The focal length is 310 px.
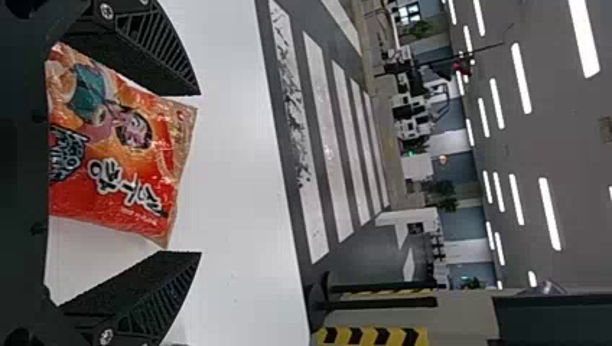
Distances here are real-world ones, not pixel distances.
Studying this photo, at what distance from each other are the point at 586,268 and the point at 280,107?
4.755m

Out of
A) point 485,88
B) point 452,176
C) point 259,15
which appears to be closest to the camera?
point 259,15

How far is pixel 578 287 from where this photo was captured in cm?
467.5

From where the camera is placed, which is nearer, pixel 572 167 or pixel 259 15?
pixel 259 15

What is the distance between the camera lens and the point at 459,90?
39.545ft

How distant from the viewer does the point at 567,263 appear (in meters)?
4.911

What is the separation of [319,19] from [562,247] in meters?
5.167

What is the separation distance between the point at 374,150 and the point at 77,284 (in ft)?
18.622

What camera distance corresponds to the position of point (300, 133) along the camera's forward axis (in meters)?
2.751

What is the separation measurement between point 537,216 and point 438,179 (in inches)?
268.34

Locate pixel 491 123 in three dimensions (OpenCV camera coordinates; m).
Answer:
(5.049, -1.357, 8.716)

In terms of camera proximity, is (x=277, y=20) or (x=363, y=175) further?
(x=363, y=175)

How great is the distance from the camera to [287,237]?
63.9cm

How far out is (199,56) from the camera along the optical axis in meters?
0.487

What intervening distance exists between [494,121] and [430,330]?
7.810m

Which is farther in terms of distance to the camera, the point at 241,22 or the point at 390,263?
the point at 390,263

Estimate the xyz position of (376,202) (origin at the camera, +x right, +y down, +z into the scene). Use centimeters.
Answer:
(106.7, 50.8, 515.1)

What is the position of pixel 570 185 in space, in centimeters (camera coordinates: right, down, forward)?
(357.0, 18.7, 426.7)

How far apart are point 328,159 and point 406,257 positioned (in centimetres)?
483.1

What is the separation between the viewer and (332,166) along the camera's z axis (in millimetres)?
3389

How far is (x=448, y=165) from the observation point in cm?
1258.5

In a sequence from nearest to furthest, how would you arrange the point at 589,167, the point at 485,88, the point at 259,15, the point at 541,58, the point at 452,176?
the point at 259,15 < the point at 589,167 < the point at 541,58 < the point at 485,88 < the point at 452,176

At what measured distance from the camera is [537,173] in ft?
18.296
